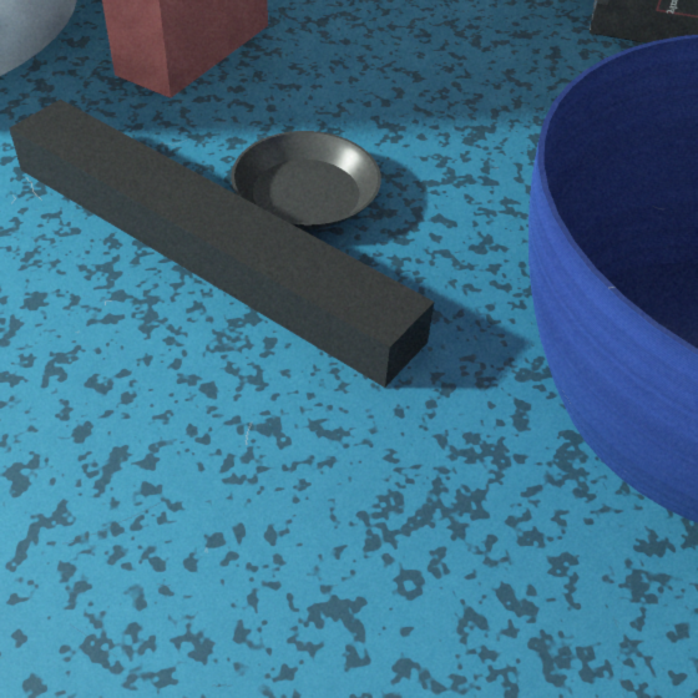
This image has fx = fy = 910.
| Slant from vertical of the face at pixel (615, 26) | 0 degrees |
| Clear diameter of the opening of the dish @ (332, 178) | 50 mm |
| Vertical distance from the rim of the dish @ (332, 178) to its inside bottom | 7 mm |
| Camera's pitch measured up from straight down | 41 degrees |
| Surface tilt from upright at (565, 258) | 2 degrees |
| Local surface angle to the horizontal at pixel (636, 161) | 75 degrees |
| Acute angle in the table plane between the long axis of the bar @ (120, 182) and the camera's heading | 56 degrees |
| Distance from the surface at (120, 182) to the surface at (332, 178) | 76 mm |
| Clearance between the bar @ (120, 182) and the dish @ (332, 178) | 5 mm |
